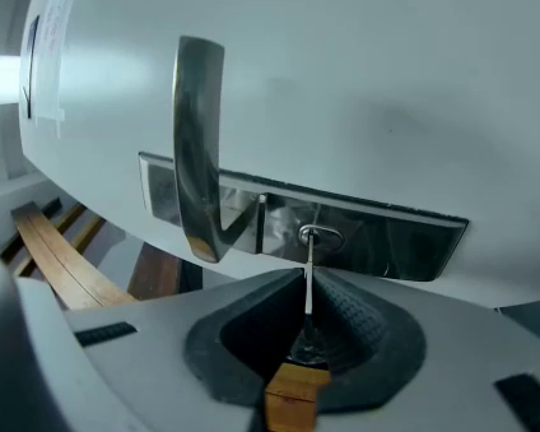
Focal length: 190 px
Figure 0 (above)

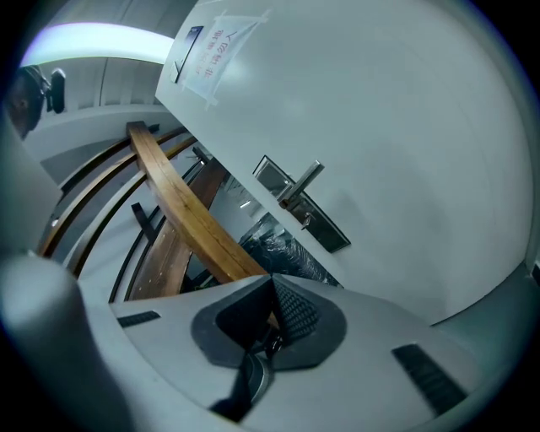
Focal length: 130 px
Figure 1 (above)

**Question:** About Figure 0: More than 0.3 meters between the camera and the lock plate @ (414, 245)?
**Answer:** No

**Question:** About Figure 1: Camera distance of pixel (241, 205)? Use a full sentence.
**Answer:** Pixel (241, 205) sits 3.023 meters from the camera.

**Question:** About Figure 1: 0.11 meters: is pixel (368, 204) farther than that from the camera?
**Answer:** Yes

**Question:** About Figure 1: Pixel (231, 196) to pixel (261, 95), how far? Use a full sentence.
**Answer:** From pixel (231, 196) to pixel (261, 95) it is 2.951 meters.

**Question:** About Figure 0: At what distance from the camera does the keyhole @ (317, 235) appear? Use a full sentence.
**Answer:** Seen from the camera, the keyhole @ (317, 235) lies at a depth of 0.164 meters.

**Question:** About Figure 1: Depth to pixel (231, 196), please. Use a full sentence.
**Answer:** The distance from the camera to pixel (231, 196) comes out to 3.048 meters.

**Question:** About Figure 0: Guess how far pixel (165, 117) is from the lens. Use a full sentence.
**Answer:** The camera sees pixel (165, 117) at a depth of 0.165 meters.

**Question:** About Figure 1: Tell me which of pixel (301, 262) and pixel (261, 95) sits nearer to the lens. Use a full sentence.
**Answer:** The nearer to the camera, of pixel (301, 262) and pixel (261, 95), is pixel (261, 95).

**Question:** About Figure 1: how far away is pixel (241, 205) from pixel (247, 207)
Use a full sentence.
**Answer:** The distance from pixel (247, 207) to pixel (241, 205) is 0.152 meters.

